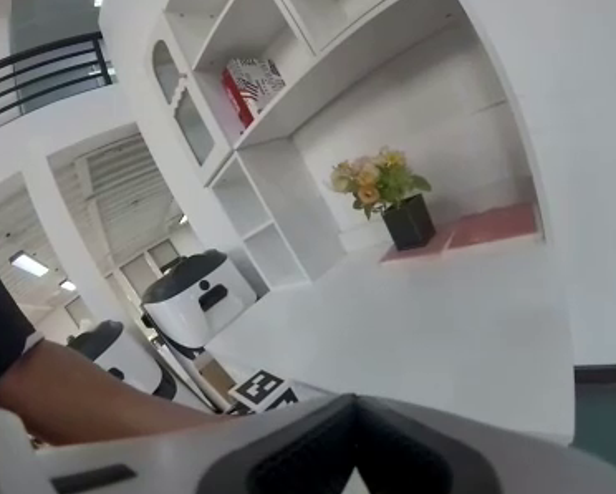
When you look at this photo, can you tell me which of the two, the point at (577, 143) or the point at (179, 284), is positioned farther away from the camera that took it?
Options: the point at (577, 143) | the point at (179, 284)
the point at (179, 284)
How far is the point at (184, 116) from where the picture was taken?
Options: 472 mm | 132 mm | 892 mm | 250 mm
892 mm
What's the range from the camera to the point at (365, 161)?
Options: 1993 mm | 519 mm | 1017 mm
519 mm
Which one is closer up, the point at (464, 358) or the point at (231, 332)?
Options: the point at (231, 332) | the point at (464, 358)
the point at (464, 358)
From the camera's point of view, is the point at (383, 198) more than 300 mm away?
Options: Yes | No
Yes
Could you work out the distance between the point at (383, 198) and the point at (179, 284)?
Options: 557 mm | 2157 mm | 1097 mm | 283 mm
1097 mm
